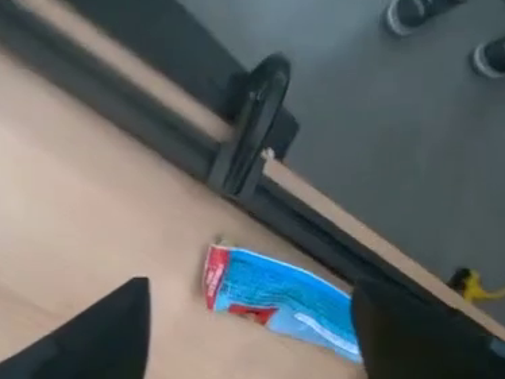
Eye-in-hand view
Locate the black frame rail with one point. 249,119
